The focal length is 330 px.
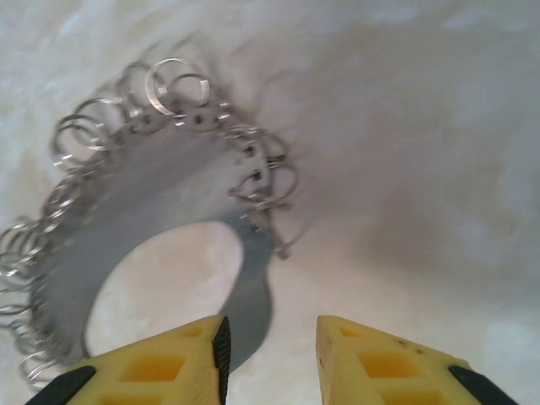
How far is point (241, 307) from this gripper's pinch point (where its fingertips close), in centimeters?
4.2

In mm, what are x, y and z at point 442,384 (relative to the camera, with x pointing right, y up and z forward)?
(30, -31, 57)

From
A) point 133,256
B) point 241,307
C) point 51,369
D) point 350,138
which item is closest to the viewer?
point 350,138

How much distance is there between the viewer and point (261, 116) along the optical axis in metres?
0.12

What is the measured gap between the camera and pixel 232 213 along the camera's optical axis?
0.433 ft

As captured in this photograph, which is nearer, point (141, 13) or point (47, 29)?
point (141, 13)

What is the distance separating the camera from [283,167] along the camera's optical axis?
0.12 m

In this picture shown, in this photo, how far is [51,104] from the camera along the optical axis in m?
0.17

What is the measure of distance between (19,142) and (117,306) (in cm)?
11.3

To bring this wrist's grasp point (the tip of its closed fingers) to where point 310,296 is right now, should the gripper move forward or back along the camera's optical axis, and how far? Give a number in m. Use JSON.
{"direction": "forward", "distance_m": 0.027}

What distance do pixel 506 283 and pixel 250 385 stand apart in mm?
99

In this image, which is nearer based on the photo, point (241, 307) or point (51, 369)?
point (241, 307)

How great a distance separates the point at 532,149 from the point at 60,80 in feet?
0.67

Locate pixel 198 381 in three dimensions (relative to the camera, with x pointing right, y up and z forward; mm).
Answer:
(-14, -33, 63)

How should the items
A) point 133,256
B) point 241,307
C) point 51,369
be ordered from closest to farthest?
point 241,307 → point 133,256 → point 51,369

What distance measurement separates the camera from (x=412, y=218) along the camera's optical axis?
0.10 m

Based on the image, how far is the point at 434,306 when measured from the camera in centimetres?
10.4

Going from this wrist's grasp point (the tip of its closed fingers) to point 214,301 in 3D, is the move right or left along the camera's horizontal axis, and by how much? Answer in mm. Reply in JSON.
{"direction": "left", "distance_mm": 24}

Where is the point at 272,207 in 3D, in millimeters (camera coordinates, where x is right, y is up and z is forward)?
(1, -1, 125)

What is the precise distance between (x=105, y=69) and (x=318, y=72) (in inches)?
4.17

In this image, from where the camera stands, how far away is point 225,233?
13.4cm

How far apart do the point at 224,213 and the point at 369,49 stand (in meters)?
0.08

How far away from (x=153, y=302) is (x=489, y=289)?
13.2 centimetres

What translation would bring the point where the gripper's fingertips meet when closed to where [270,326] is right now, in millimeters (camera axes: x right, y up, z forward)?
(-1, -11, 35)

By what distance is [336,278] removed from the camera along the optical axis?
116 millimetres

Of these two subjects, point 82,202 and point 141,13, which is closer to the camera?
point 141,13

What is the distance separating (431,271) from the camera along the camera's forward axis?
103mm
